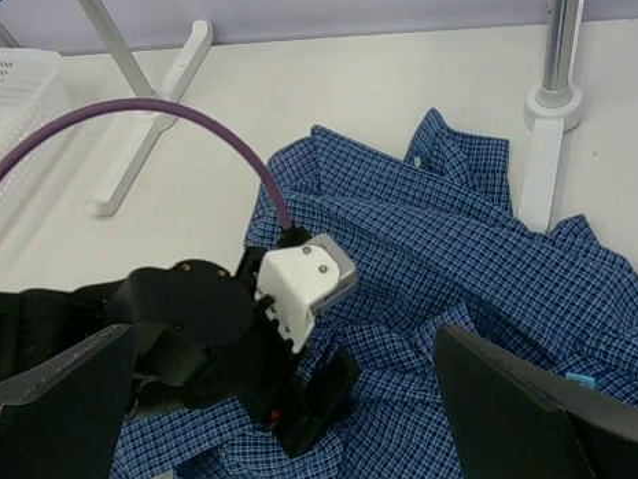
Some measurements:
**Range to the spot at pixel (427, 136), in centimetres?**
About 58 centimetres

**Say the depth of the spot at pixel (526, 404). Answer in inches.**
About 4 inches

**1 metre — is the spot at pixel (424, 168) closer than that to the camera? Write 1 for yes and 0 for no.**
1

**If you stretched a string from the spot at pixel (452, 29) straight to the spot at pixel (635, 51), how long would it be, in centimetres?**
About 22 centimetres

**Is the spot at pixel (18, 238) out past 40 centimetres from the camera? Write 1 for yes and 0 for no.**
1

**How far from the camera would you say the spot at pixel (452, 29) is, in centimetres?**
About 75 centimetres

